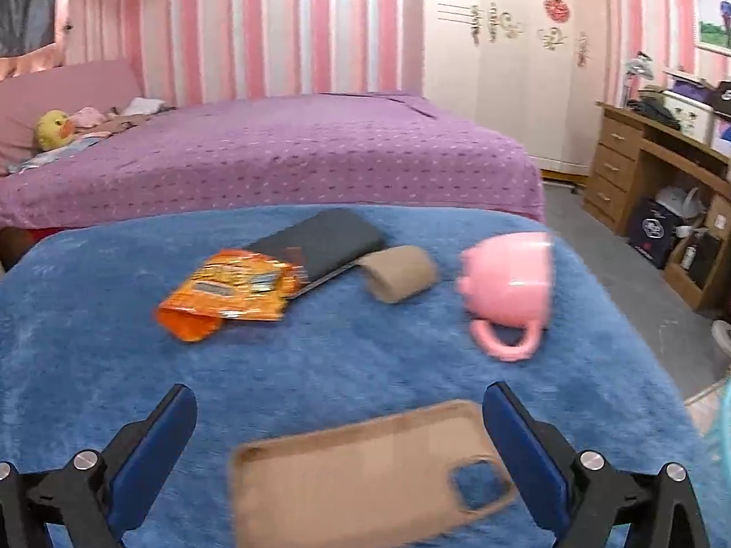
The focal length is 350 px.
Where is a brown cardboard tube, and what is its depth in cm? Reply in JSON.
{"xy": [401, 273], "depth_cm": 28.6}
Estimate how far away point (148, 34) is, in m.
2.006
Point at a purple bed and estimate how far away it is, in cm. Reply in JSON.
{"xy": [253, 155], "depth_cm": 87.7}
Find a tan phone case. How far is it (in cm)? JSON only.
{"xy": [366, 485], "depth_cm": 16.3}
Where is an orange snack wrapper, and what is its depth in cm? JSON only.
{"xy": [230, 297], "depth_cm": 25.8}
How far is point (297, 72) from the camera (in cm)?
236.8
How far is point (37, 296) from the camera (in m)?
0.283
